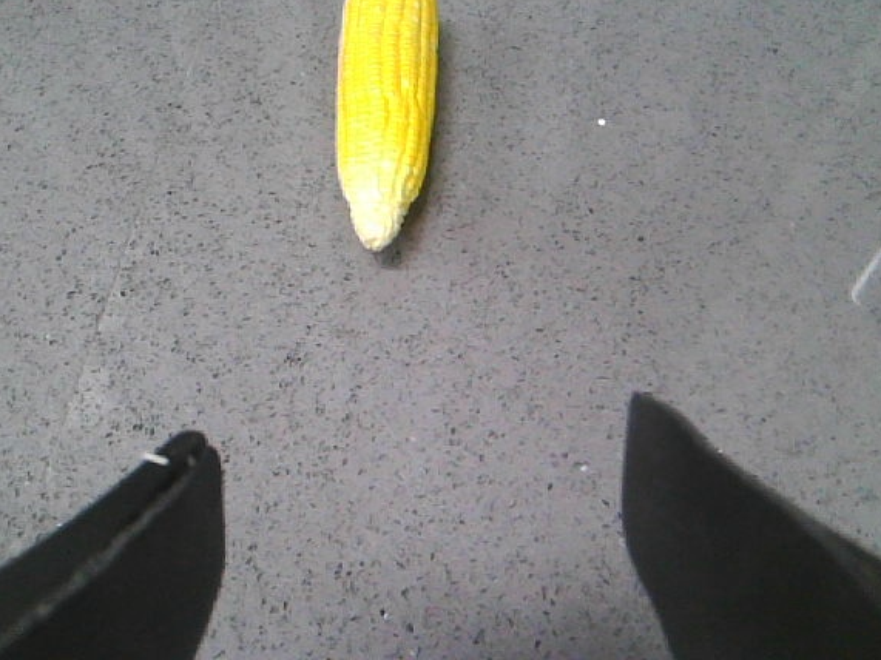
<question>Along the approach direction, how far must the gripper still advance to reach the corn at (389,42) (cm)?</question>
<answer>Roughly 28.8 centimetres.</answer>
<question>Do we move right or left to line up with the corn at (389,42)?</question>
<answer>The corn at (389,42)? left.</answer>
